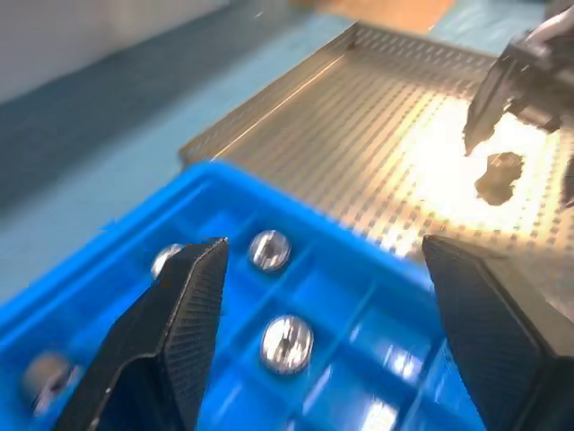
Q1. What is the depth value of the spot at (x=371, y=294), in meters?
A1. Around 0.251m.

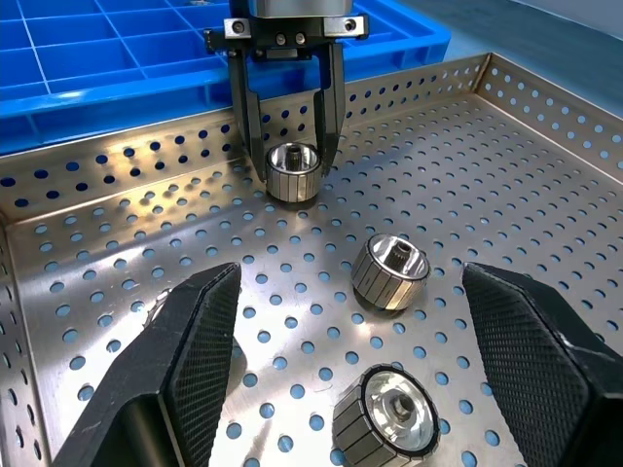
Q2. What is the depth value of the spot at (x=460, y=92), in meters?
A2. Around 0.371m.

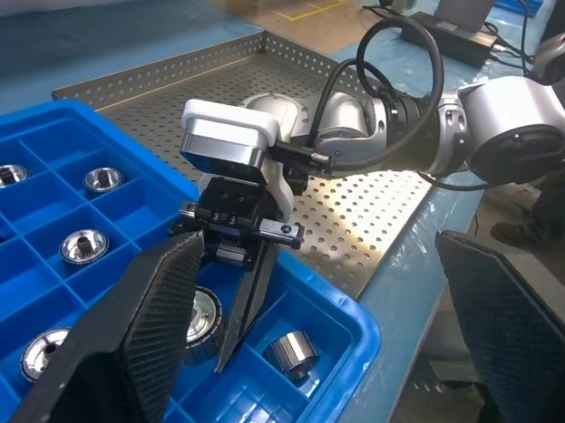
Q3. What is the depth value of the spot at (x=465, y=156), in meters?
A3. Around 0.273m.

